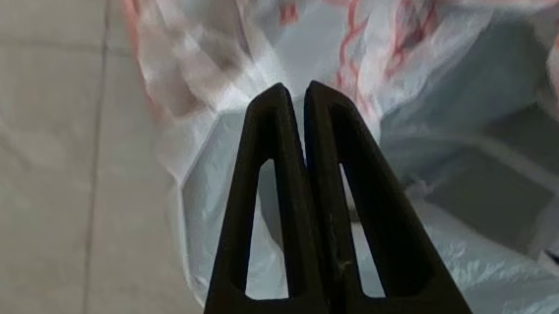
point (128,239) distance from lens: 22.8 inches
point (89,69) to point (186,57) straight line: 11.4 inches
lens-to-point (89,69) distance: 19.9 inches
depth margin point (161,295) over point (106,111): 3.5 inches
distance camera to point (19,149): 20.4 inches
